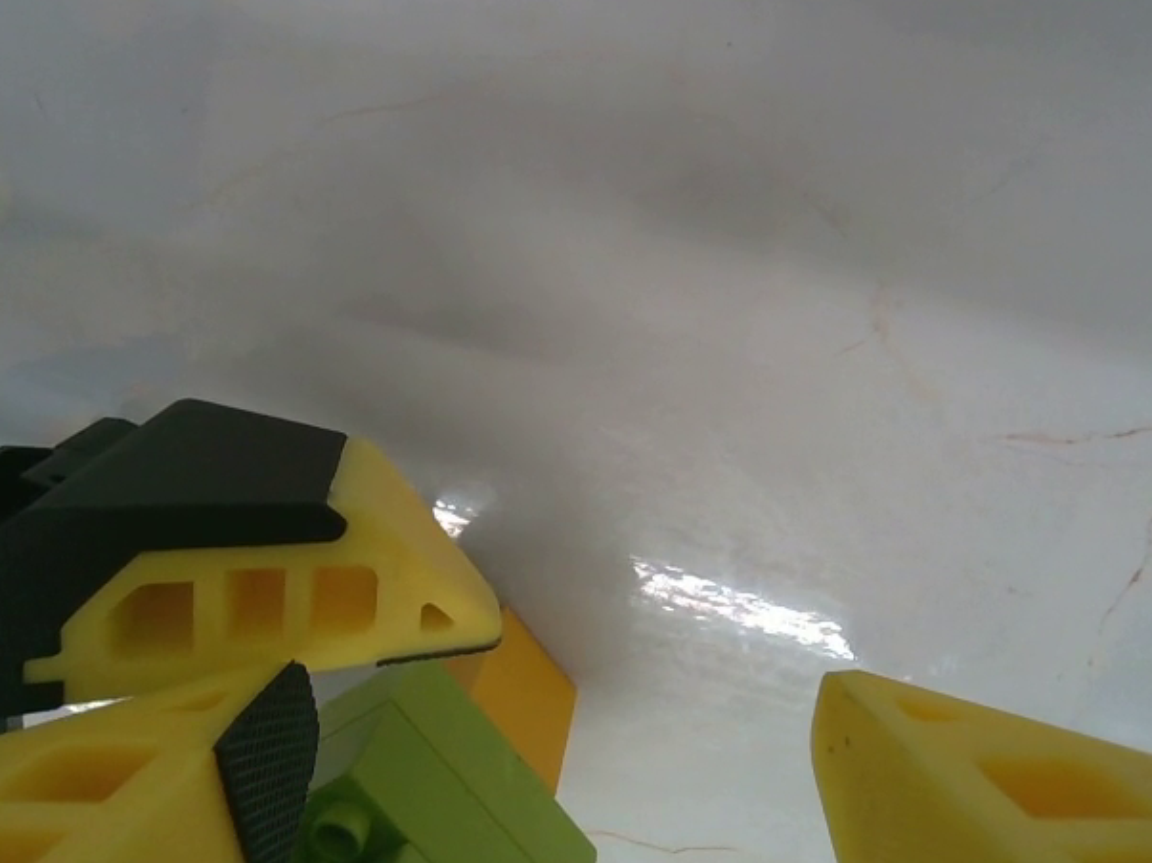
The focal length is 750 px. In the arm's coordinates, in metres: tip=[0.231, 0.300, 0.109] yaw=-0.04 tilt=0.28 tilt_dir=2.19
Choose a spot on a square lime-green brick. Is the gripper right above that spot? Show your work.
Square lime-green brick: pixel (421, 689)
Going straight down, the gripper lands at: (627, 473)
Gap right in the image ≈ -0.032 m
Gap up in the image ≈ -0.024 m
Image right, in the arm's axes = (cos(yaw), sin(yaw)) = (cos(-0.04), sin(-0.04)) = (0.999, -0.040)
Image up, in the arm's axes = (-sin(yaw), cos(yaw)) = (0.040, 0.999)
Move = gap right * image right + gap up * image up = -0.032 * (0.999, -0.040) + (-0.024) * (0.040, 0.999) = (-0.033, -0.023) m
Goal = tip + move = (0.231, 0.300) + (-0.033, -0.023) = (0.198, 0.277) m
Distance to move = sqrt((-0.033)^2 + (-0.023)^2) = 0.040 m
Lined up (within 0.02 m)? 0.040 >= 0.02, so no
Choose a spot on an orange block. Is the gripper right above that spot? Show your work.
Orange block: pixel (513, 680)
Going straight down, the gripper lands at: (627, 473)
Gap right in the image ≈ -0.025 m
Gap up in the image ≈ -0.048 m
Image right, in the arm's axes = (cos(yaw), sin(yaw)) = (cos(-0.04), sin(-0.04)) = (0.999, -0.040)
Image up, in the arm's axes = (-sin(yaw), cos(yaw)) = (0.040, 0.999)
Move = gap right * image right + gap up * image up = -0.025 * (0.999, -0.040) + (-0.048) * (0.040, 0.999) = (-0.027, -0.047) m
Goal = tip + move = (0.231, 0.300) + (-0.027, -0.047) = (0.204, 0.253) m
Distance to move = sqrt((-0.027)^2 + (-0.047)^2) = 0.054 m
Lined up (within 0.02 m)? 0.054 >= 0.02, so no
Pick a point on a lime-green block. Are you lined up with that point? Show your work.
Lime-green block: pixel (395, 795)
Going straight down, the gripper lands at: (627, 473)
Gap right in the image ≈ -0.030 m
Gap up in the image ≈ -0.030 m
Image right, in the arm's axes = (cos(yaw), sin(yaw)) = (cos(-0.04), sin(-0.04)) = (0.999, -0.040)
Image up, in the arm's axes = (-sin(yaw), cos(yaw)) = (0.040, 0.999)
Move = gap right * image right + gap up * image up = -0.030 * (0.999, -0.040) + (-0.030) * (0.040, 0.999) = (-0.031, -0.029) m
Goal = tip + move = (0.231, 0.300) + (-0.031, -0.029) = (0.200, 0.271) m
Distance to move = sqrt((-0.031)^2 + (-0.029)^2) = 0.042 m
Lined up (within 0.02 m)? 0.042 >= 0.02, so no
